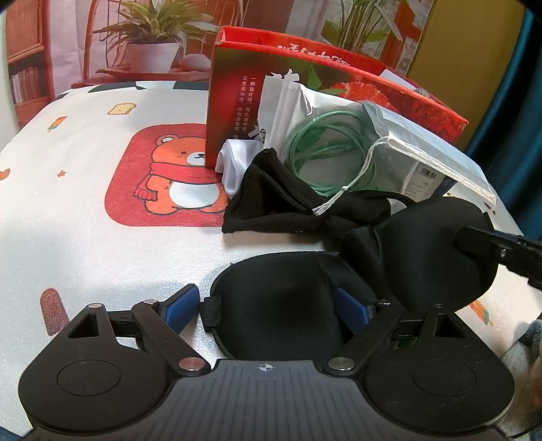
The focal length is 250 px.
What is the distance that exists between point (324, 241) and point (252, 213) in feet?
0.214

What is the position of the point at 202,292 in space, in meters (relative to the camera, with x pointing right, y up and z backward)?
(-0.043, -0.041, -0.161)

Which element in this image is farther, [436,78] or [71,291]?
[436,78]

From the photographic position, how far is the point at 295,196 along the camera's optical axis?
186mm

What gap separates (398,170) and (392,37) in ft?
1.938

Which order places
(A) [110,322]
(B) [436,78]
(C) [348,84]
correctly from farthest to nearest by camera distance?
(B) [436,78] → (C) [348,84] → (A) [110,322]

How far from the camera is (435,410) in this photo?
0.118 feet

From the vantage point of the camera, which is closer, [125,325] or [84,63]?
[125,325]

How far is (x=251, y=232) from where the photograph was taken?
0.666 feet

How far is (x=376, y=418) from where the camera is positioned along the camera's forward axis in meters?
0.039

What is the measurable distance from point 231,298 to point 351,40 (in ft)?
2.240

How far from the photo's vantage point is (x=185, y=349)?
0.218ft

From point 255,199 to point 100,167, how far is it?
175mm

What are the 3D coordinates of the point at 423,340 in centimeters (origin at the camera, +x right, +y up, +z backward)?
(4.9, -3.5, -6.3)

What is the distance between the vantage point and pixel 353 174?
211 mm

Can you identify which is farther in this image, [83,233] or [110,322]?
[83,233]

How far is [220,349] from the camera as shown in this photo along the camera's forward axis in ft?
0.430

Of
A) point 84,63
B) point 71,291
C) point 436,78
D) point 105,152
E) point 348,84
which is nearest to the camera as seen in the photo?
point 71,291

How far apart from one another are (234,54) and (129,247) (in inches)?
6.60

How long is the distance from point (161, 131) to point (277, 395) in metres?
0.312

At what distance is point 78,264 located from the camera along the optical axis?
0.492ft

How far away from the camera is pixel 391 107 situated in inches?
8.11

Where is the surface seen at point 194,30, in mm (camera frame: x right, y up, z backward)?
(-170, 471, -442)
